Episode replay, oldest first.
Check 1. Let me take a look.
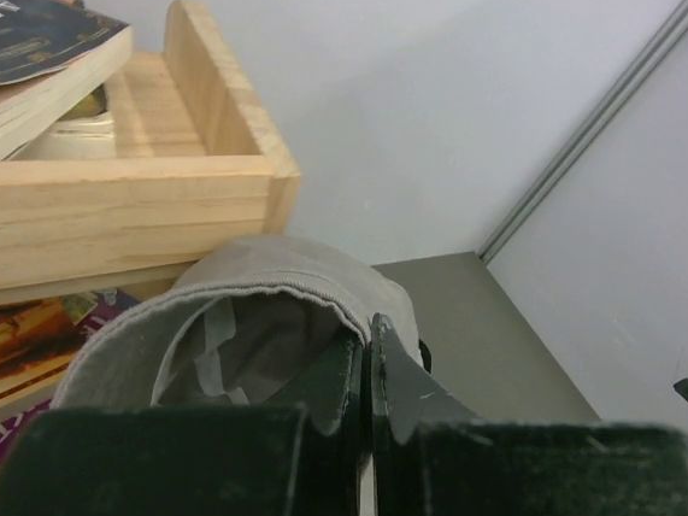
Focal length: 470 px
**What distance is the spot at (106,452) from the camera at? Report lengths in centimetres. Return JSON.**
{"result_cm": 3.3}

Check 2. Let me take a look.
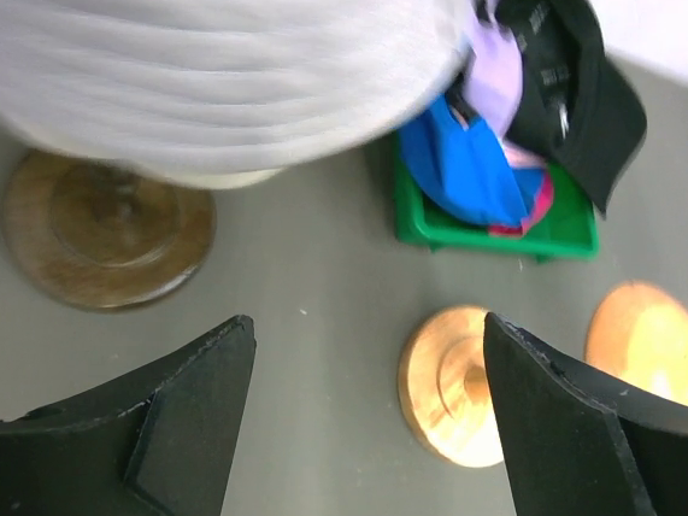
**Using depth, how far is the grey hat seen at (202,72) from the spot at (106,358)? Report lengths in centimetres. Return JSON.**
{"result_cm": 32.9}

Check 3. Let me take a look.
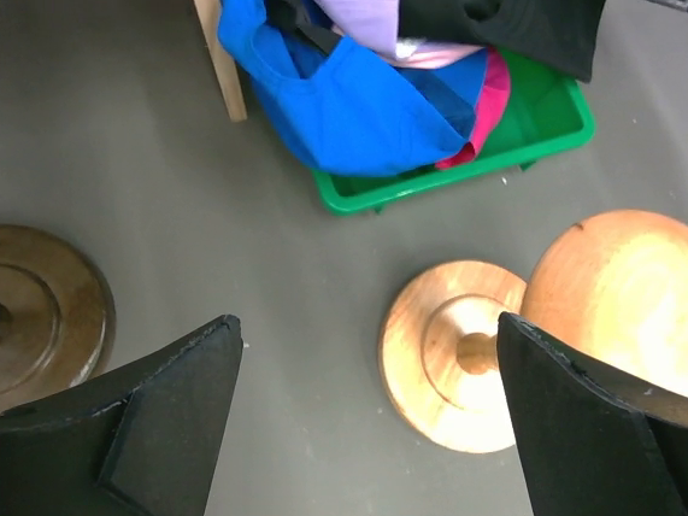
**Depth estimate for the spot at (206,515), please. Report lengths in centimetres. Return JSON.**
{"result_cm": 34.7}

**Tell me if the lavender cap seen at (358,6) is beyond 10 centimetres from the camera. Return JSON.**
{"result": true}

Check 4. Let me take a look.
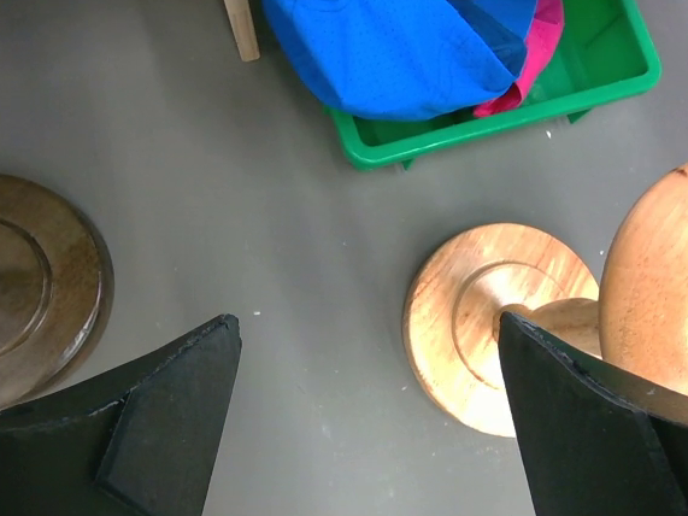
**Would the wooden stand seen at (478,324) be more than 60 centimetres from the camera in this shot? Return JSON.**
{"result": false}

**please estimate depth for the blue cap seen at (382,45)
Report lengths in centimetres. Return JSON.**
{"result_cm": 24.5}

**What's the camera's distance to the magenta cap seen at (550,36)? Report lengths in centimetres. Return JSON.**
{"result_cm": 33.0}

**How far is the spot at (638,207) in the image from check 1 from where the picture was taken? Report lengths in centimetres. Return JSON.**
{"result_cm": 82.9}

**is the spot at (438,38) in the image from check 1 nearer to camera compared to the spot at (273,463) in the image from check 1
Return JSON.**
{"result": false}

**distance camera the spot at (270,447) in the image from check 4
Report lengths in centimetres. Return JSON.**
{"result_cm": 32.7}

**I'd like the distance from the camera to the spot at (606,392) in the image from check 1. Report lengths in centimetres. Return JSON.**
{"result_cm": 91.0}

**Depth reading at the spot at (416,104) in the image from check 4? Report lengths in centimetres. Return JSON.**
{"result_cm": 25.7}

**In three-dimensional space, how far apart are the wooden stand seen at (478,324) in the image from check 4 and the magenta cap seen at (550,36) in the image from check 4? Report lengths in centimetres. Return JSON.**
{"result_cm": 21.2}

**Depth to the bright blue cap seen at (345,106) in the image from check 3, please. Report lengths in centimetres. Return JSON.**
{"result_cm": 29.4}

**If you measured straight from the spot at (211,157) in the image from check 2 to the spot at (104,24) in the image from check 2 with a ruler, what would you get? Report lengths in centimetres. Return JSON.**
{"result_cm": 3.2}

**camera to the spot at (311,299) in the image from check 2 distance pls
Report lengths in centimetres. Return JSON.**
{"result_cm": 44.3}

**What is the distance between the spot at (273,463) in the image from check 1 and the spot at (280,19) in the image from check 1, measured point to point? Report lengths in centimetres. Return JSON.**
{"result_cm": 51.1}

